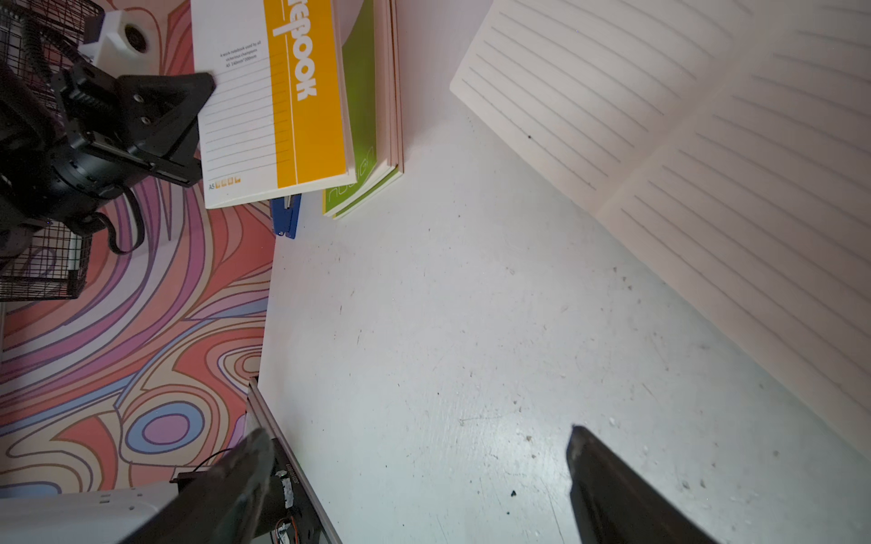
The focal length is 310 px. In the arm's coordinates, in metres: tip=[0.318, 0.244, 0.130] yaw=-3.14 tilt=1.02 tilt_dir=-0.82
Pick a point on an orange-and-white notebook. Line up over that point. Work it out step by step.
Orange-and-white notebook: pixel (279, 103)
Going straight down, the gripper lands at: (579, 399)
Error right in the picture ≈ -0.170 m
Error up in the picture ≈ 0.210 m
Picture right, in the arm's axes = (cos(yaw), sin(yaw)) = (cos(-3.14), sin(-3.14)) = (-1.000, -0.002)
Picture up, in the arm's axes = (-sin(yaw), cos(yaw)) = (0.002, -1.000)
Move = error right * picture right + error up * picture up = -0.170 * (-1.000, -0.002) + 0.210 * (0.002, -1.000) = (0.170, -0.210) m
New position = tip + move = (0.318, 0.244) + (0.170, -0.210) = (0.488, 0.034) m
Length of the move = sqrt(0.170^2 + (-0.210)^2) = 0.270 m
Already lined up (within 0.02 m)? 0.270 >= 0.02, so no
